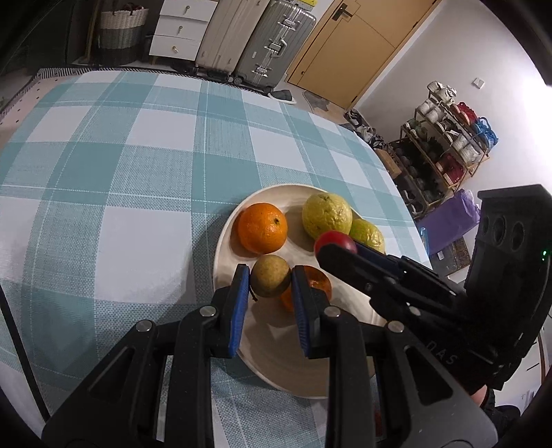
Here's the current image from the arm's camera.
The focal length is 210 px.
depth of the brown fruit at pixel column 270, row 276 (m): 0.12
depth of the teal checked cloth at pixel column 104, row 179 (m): 0.15
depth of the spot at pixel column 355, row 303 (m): 0.20
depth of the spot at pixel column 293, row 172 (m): 0.27
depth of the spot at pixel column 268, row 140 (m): 0.29
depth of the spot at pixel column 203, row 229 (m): 0.17
